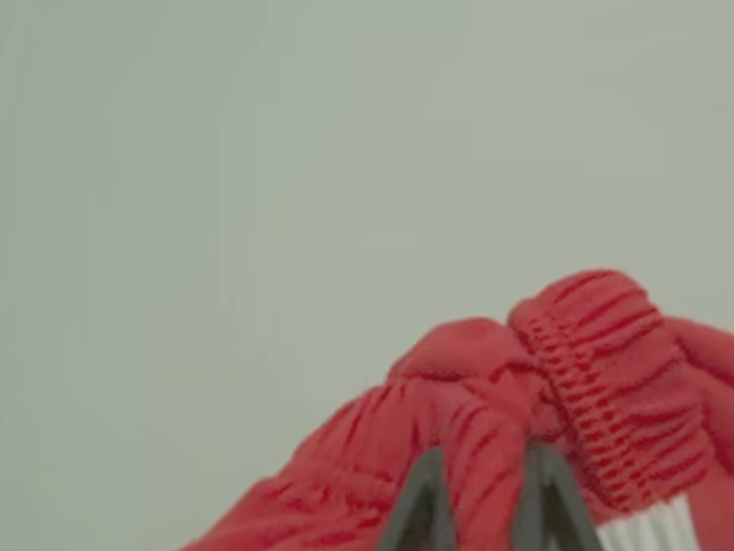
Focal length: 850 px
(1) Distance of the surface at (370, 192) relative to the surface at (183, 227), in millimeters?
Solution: 100
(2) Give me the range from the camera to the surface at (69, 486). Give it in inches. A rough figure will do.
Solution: 14
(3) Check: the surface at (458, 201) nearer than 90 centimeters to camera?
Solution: yes
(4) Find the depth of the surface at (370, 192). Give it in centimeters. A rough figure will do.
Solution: 47
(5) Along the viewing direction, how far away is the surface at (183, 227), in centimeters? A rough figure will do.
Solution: 44
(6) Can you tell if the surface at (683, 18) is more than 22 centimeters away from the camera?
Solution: yes
